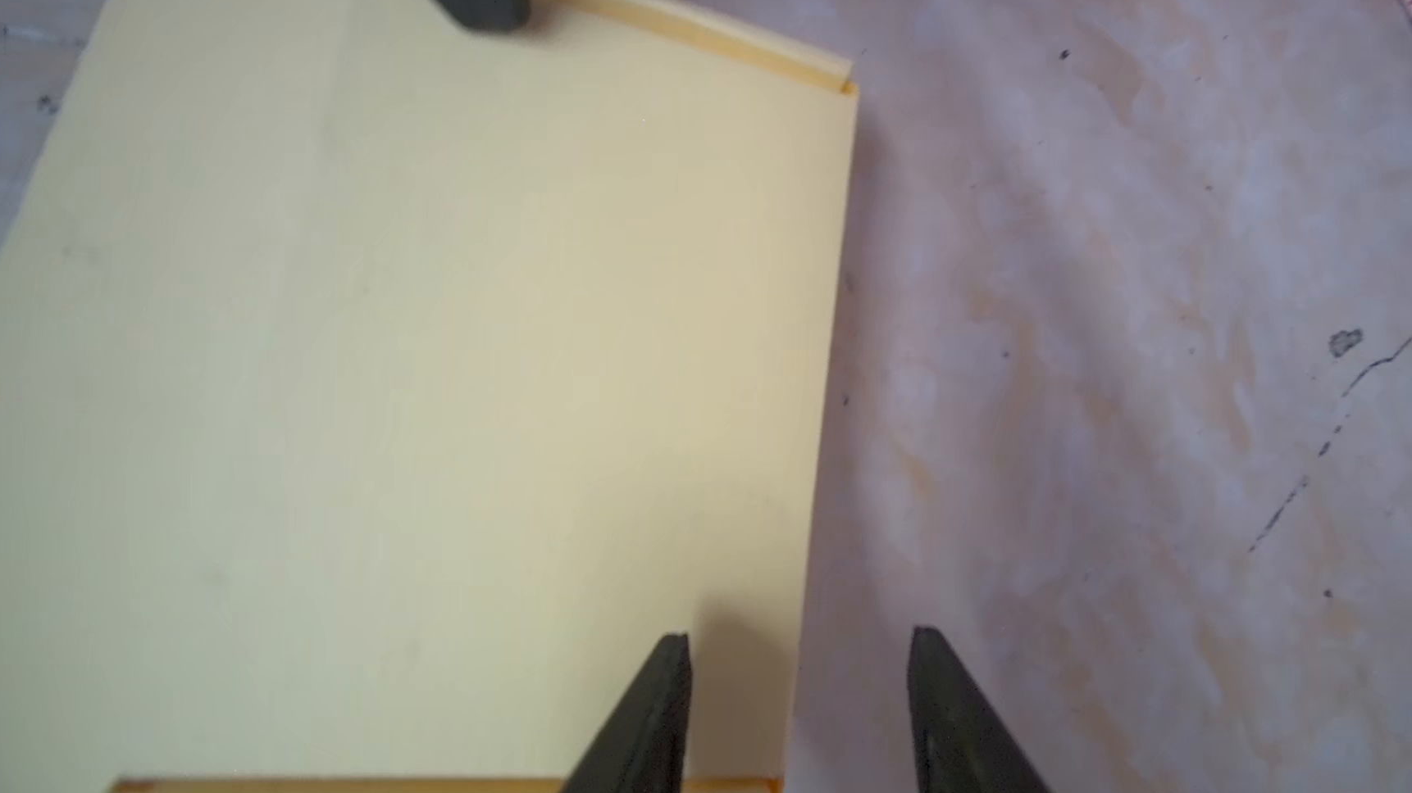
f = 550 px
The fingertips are 2.3in off the table.
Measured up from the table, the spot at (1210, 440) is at 0.0in.
